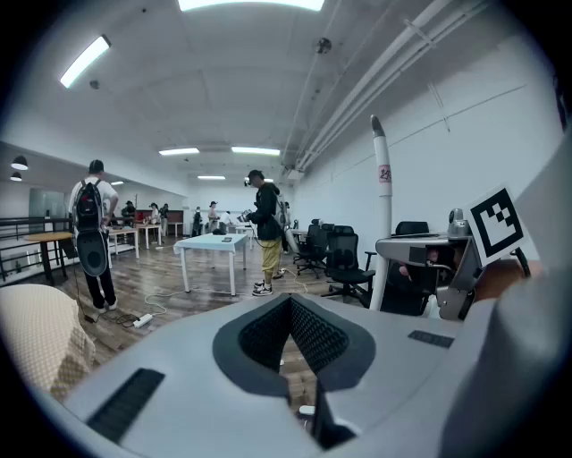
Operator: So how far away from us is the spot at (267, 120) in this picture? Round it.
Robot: 9 ft.
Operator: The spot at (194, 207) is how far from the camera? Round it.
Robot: 18 ft.
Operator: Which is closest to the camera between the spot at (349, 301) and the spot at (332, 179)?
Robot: The spot at (349, 301).
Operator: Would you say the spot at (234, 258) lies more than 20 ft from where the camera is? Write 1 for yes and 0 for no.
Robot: 0
